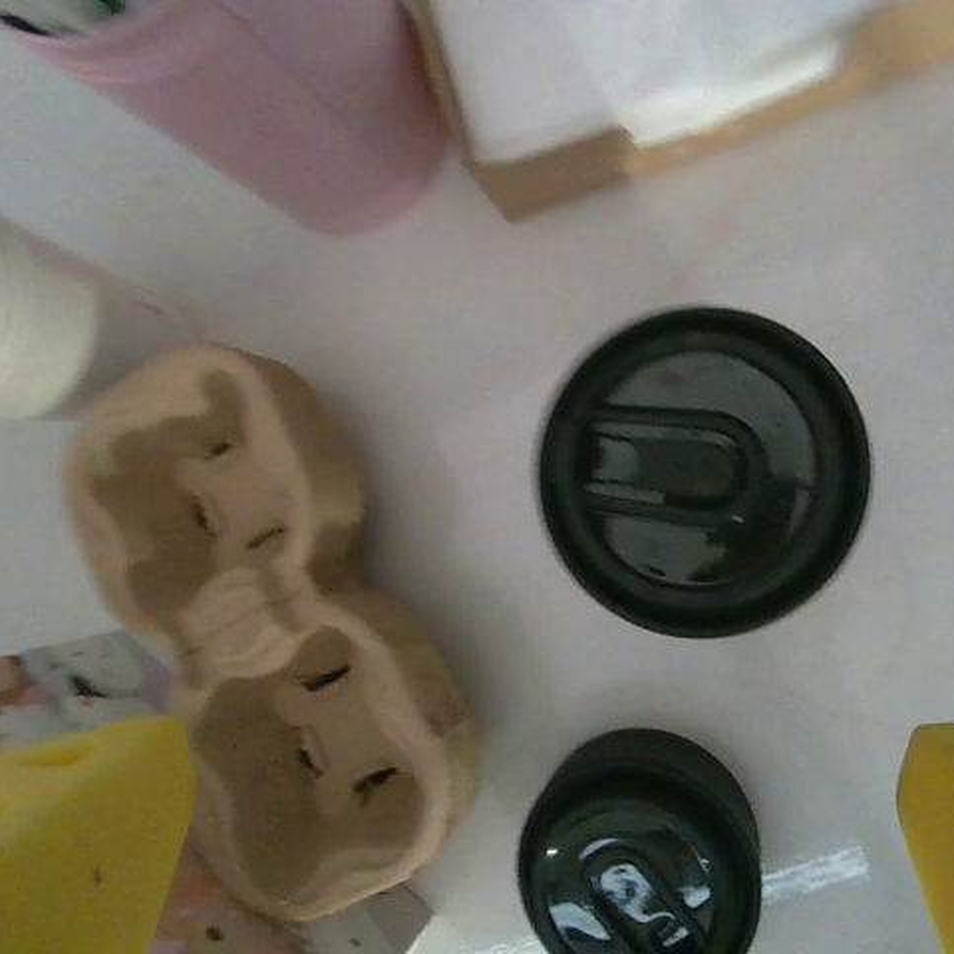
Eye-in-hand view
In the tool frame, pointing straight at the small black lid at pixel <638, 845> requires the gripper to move down.
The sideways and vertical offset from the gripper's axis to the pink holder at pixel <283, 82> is 86 mm left and 74 mm up.
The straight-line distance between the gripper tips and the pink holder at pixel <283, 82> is 244 mm.
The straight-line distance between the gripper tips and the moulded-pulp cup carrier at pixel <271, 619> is 210 mm.
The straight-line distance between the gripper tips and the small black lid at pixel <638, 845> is 203 mm.
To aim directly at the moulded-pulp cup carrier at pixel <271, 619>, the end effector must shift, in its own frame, down.
